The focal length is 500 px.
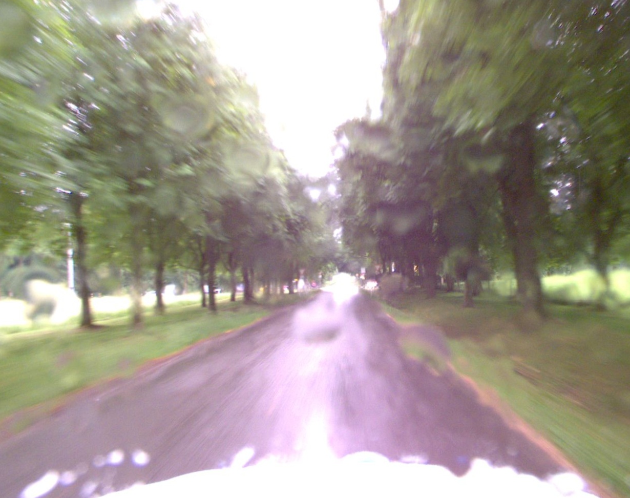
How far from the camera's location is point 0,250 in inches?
902

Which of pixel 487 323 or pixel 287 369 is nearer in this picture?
pixel 287 369

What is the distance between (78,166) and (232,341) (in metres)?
6.52

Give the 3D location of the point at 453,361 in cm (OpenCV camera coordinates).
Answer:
(249, 201, 872)

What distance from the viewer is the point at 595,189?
2014 centimetres

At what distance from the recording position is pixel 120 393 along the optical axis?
24.3 ft

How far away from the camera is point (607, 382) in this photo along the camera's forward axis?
795 centimetres

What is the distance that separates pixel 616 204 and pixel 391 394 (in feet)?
59.8

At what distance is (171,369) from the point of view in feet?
30.3

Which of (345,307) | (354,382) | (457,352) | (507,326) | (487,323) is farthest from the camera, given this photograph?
(345,307)

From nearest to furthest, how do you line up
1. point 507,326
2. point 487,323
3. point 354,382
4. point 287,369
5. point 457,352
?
point 354,382, point 287,369, point 457,352, point 507,326, point 487,323

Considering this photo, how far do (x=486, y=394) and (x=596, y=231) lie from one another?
1690cm

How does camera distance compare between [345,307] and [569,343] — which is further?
[345,307]

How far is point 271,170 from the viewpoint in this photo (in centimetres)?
2370

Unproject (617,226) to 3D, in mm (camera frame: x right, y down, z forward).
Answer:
(12386, -873, 19938)

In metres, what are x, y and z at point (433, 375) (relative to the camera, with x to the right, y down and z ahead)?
(1.84, 1.95, 7.57)

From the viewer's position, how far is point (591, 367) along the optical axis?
8.82m

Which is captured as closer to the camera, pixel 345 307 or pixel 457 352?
pixel 457 352

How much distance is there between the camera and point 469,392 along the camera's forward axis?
6573mm

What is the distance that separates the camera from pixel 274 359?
952 centimetres

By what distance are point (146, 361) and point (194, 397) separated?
4418 mm

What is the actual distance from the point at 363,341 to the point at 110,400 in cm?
633

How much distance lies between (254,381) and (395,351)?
3.70 meters
